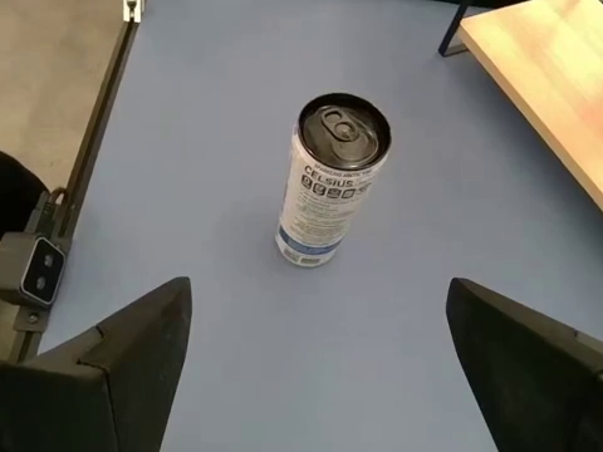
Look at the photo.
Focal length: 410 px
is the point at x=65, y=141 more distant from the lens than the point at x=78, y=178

Yes.

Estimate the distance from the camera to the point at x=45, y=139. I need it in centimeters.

133.0 cm.

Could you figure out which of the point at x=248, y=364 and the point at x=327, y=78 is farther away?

The point at x=327, y=78.

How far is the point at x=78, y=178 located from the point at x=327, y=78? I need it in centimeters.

27.5 cm.

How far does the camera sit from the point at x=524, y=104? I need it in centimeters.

41.7 cm.

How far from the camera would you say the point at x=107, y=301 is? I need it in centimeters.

32.0 cm.

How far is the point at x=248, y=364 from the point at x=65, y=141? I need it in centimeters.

132.9 cm.

